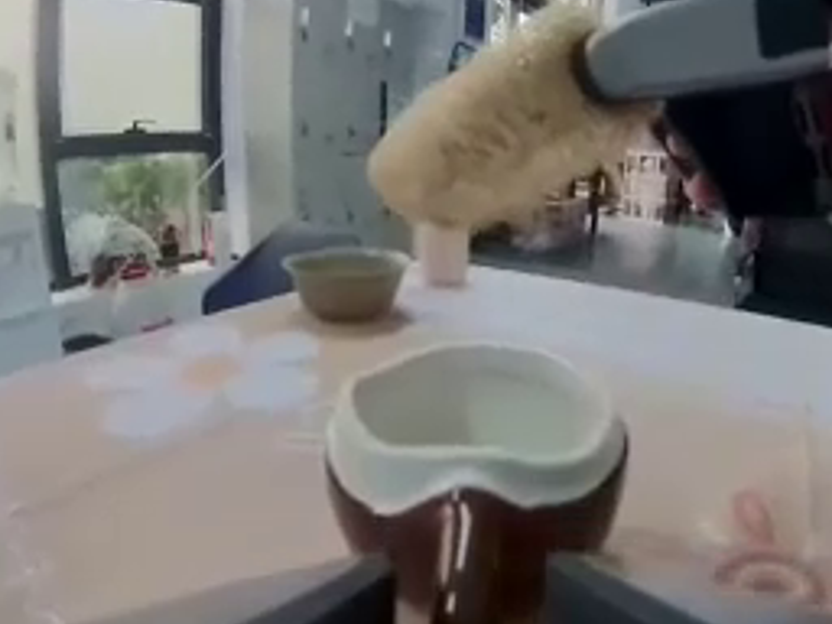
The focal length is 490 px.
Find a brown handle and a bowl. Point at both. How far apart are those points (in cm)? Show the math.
Brown handle: pixel (463, 609), depth ≈ 9.1 cm
Bowl: pixel (346, 287), depth ≈ 40.5 cm
Difference across the image ≈ 13.4 cm
Depth difference = 40.5 − 9.1 = 31.4 cm
Distance = √(difference across the image² + depth difference²) = √(13.4² + 31.4²) = 34.1 cm
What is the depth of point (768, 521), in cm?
18.6
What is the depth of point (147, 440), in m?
0.23
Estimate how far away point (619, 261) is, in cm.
332.3
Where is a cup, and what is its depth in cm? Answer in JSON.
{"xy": [476, 459], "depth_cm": 11.0}
